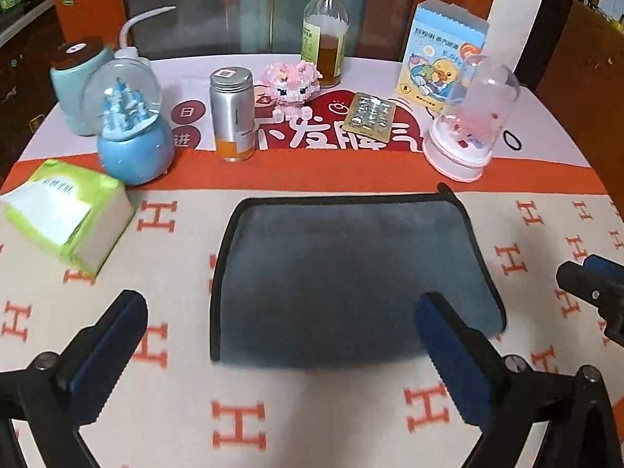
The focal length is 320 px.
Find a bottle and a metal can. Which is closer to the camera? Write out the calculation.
Bottle: pixel (327, 31), depth: about 44.3 cm
Metal can: pixel (233, 114), depth: about 35.6 cm
Comparison: 35.6 < 44.3
Answer: metal can
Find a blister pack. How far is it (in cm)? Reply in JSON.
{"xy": [371, 117], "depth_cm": 47.5}
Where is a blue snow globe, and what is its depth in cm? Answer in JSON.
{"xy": [132, 122], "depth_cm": 33.5}
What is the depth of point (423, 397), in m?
0.24
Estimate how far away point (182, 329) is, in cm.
27.6
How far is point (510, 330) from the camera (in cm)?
27.1
